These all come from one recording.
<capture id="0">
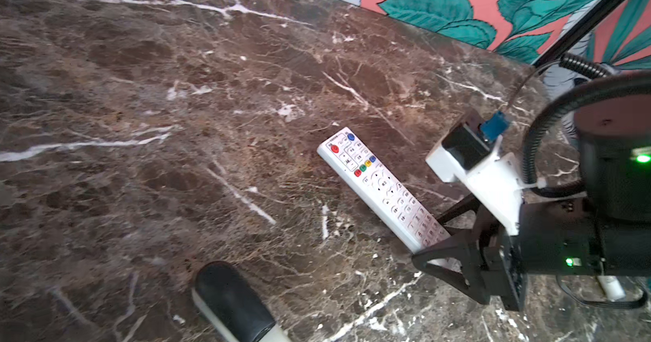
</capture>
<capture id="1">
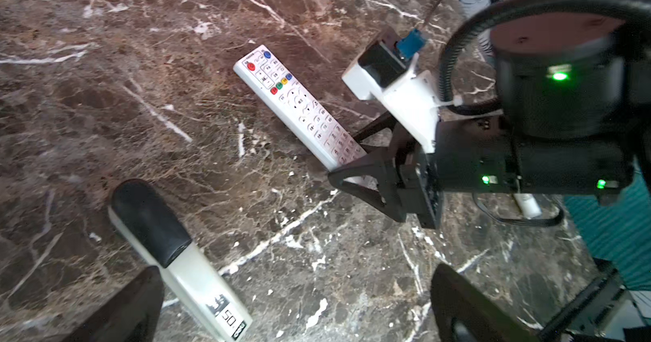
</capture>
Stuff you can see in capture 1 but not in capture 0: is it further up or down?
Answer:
Down.
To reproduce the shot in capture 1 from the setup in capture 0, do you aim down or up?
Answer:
Down.
